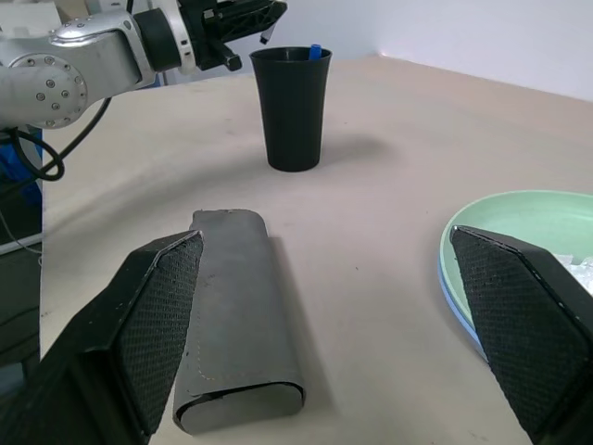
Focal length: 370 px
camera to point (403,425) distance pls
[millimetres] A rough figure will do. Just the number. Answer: 177
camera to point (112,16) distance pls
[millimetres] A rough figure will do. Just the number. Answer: 287
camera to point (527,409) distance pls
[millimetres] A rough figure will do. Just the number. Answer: 69
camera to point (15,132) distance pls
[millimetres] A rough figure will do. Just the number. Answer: 276
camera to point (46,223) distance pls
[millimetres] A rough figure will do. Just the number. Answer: 335
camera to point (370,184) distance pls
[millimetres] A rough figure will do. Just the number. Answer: 373
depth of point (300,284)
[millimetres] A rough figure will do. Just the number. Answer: 260
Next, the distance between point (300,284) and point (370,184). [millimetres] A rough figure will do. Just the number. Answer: 157
